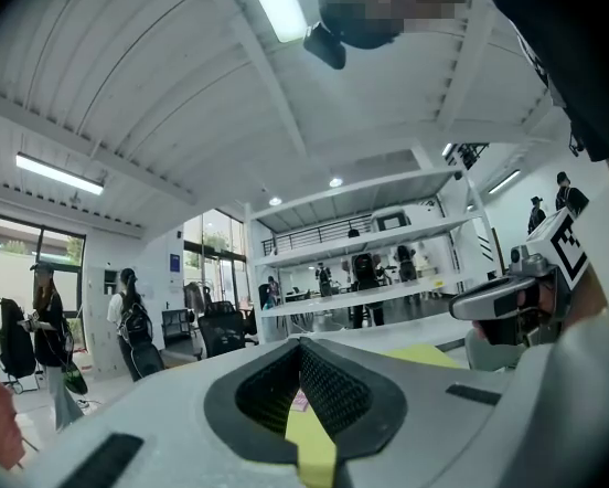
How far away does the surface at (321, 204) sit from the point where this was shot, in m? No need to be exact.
around 1.49 meters

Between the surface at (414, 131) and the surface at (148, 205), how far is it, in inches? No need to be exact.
around 167 inches

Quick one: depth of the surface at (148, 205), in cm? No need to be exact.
around 226 centimeters

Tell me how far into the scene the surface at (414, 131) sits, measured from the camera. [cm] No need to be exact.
around 174 centimeters

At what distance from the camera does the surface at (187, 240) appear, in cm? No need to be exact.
around 426 centimeters

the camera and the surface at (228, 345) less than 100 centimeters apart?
no

